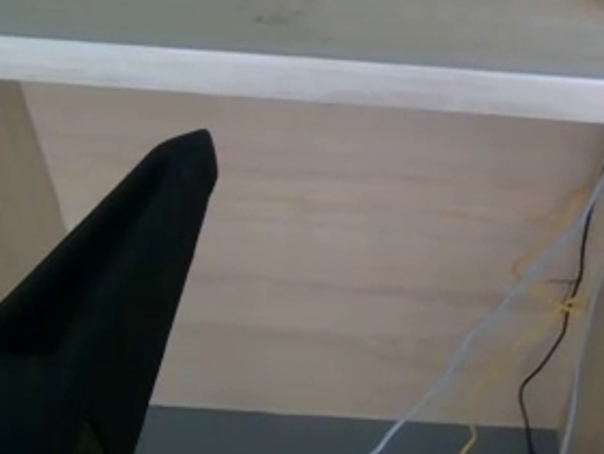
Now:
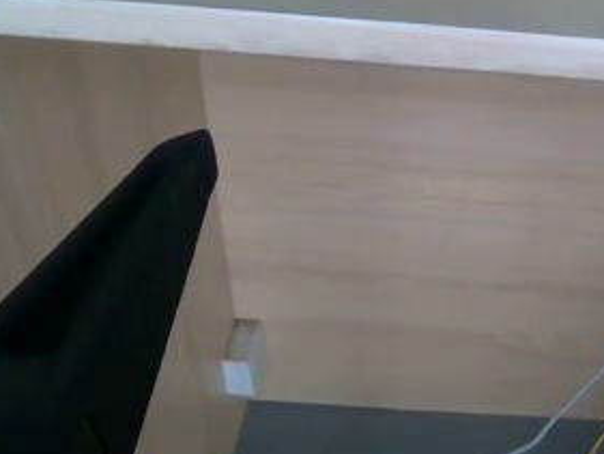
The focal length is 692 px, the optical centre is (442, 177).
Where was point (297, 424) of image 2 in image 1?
[168, 422]
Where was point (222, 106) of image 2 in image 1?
[42, 100]
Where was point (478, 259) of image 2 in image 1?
[327, 259]
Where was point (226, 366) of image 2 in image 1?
hidden
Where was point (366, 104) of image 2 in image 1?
[185, 99]
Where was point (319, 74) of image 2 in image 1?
hidden
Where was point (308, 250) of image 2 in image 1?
hidden
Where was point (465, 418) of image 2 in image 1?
[339, 420]
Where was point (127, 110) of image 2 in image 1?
out of view
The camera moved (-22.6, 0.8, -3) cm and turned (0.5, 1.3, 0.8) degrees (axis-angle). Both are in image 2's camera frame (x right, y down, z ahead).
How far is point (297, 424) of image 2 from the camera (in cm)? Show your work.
Match in image 1: (168, 422)
Lens distortion: small
Corrected for the turn = (168, 422) rotated by (-0.5, -1.3, -0.8) degrees = (152, 435)
Shift in x = 152 - 297 = -145 px
Pixels from centre = 152 - 442 = -290 px
Depth = (focal length · move right - pixels from centre · move ahead) / shift = (692 · (-22.6) - (-290) · (-3)) / (-145) = (-15639.2 - 870) / (-145) = -16509.2 / (-145) = 113.9 cm
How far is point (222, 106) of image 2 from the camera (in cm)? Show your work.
Match in image 1: (42, 100)
Lens distortion: too large to triangulate
Estimated depth ≈ 81.3 cm
